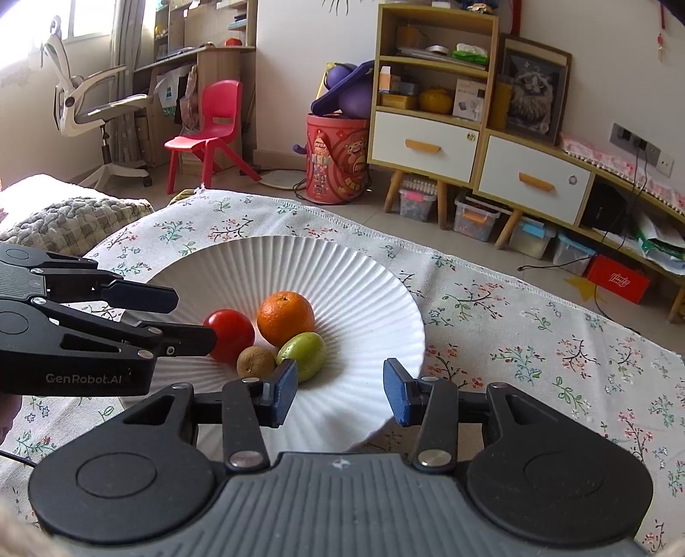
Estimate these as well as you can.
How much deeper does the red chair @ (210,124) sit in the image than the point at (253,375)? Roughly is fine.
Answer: 1097 mm.
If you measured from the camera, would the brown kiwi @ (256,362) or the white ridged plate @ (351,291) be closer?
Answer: The brown kiwi.
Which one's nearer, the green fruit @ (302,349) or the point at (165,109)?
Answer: The green fruit @ (302,349).
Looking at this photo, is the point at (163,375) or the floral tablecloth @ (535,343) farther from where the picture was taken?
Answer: The floral tablecloth @ (535,343).
